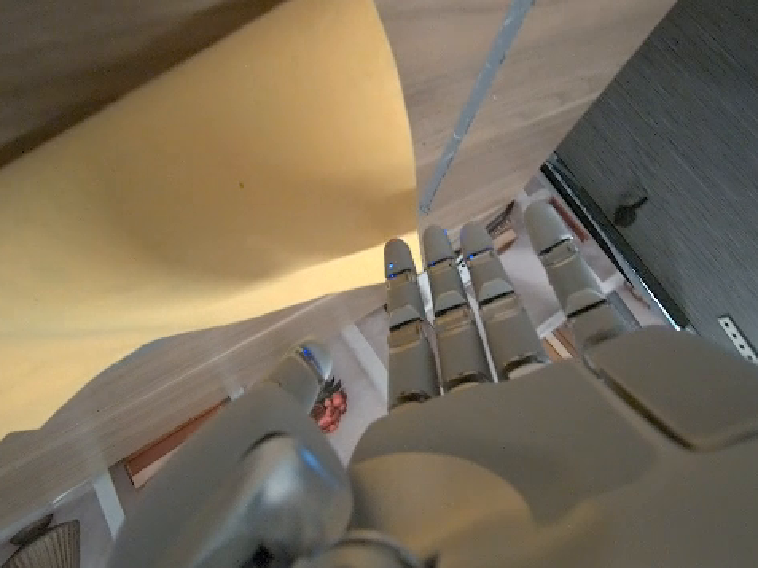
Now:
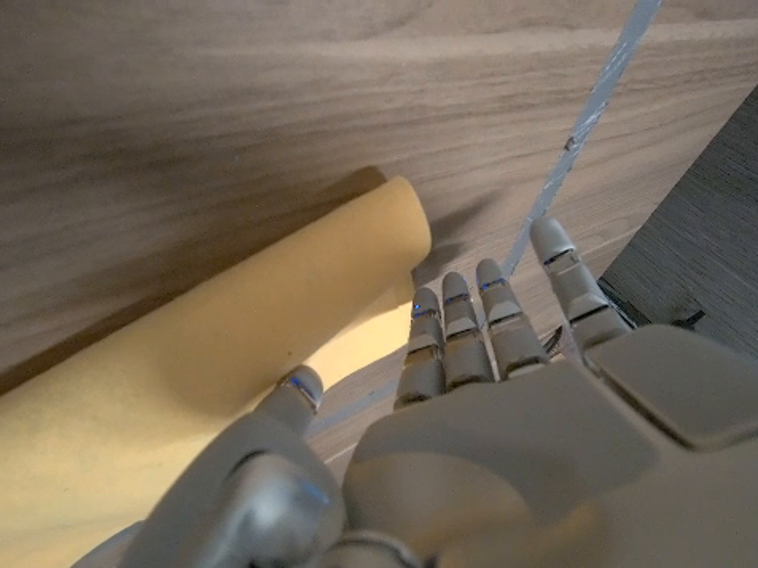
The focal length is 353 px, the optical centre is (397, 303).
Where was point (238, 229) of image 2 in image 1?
[151, 26]
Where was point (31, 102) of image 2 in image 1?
out of view
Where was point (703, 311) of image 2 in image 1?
[646, 197]
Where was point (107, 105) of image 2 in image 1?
out of view
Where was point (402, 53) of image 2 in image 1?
out of view
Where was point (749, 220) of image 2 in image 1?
[707, 103]
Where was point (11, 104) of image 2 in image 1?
out of view
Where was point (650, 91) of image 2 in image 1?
out of view
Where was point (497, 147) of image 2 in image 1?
out of view
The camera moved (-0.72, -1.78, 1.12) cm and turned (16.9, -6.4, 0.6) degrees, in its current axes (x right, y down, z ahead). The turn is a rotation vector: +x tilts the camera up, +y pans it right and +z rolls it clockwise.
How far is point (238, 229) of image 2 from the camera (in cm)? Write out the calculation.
Same point in image 1: (151, 26)
Lens distortion: small, but non-square pixels can throw off triangulation
Depth by eye ≈ 12.2 cm
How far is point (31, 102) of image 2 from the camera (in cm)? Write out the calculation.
Same point in image 1: out of view, so can't triangulate
Depth by eye ≈ 7.5 cm
